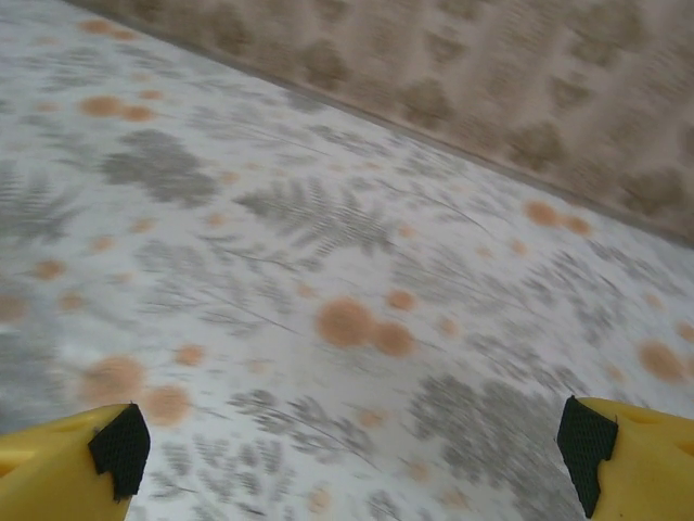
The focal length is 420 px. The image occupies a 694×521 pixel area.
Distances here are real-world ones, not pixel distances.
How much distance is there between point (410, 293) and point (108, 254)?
0.258m

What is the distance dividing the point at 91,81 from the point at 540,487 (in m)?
0.598

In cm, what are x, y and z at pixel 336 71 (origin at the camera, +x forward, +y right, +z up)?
(53.6, -1.7, 24.0)

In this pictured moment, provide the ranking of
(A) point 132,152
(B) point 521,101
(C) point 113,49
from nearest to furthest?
(A) point 132,152
(B) point 521,101
(C) point 113,49

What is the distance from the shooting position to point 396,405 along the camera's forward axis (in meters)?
0.311

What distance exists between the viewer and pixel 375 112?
53.6 cm

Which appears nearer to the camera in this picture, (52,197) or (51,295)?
(51,295)

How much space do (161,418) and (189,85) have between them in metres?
0.398

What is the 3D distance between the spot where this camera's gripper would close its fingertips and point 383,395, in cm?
23.1

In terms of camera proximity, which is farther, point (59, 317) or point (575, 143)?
point (575, 143)

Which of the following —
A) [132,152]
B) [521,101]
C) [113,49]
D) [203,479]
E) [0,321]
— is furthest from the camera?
[113,49]

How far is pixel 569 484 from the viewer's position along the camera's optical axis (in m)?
0.295

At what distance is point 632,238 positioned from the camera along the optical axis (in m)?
0.466

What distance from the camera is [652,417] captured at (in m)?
0.079

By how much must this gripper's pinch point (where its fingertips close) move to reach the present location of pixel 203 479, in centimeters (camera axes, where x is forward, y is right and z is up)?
(17.0, -9.3, -10.2)

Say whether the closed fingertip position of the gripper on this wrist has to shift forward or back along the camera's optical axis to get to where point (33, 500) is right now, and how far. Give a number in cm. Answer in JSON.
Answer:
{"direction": "back", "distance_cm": 3.2}

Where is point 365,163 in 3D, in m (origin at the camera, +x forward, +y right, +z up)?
(0.472, 0.018, 0.108)

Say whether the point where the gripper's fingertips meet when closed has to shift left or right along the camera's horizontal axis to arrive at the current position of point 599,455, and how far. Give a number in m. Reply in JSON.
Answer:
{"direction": "right", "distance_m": 0.047}

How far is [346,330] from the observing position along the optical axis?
34.2 cm

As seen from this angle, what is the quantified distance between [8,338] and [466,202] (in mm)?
419

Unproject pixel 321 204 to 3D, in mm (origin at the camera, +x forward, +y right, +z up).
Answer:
(422, -29, 55)

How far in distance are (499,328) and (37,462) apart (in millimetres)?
351

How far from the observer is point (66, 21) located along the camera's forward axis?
1.817 ft

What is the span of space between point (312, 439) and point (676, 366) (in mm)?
326

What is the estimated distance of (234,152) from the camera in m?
0.450

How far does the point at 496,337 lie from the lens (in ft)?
1.183

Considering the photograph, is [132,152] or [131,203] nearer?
[131,203]
